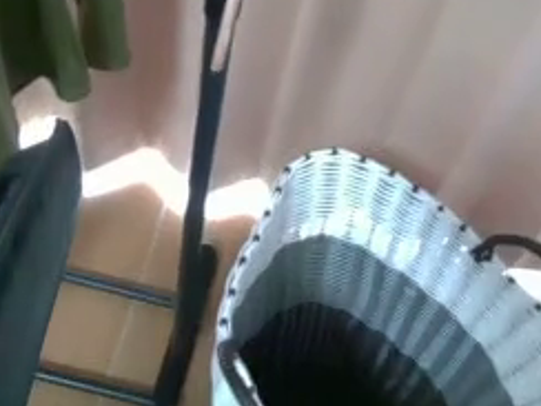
At what distance from the camera does the surface at x=174, y=32 appear? 103.6 cm
What's the z-distance of the surface at x=484, y=222 from the camera? 121.5 cm
With the surface at x=271, y=384 as zero, what's the depth of the surface at x=178, y=158? 16.4 cm
How far away from the viewer does the surface at x=238, y=147 sit? 123.7 cm
please estimate depth for the surface at x=267, y=169 126.1 cm
What is the depth value of the surface at x=120, y=160? 118.3 cm
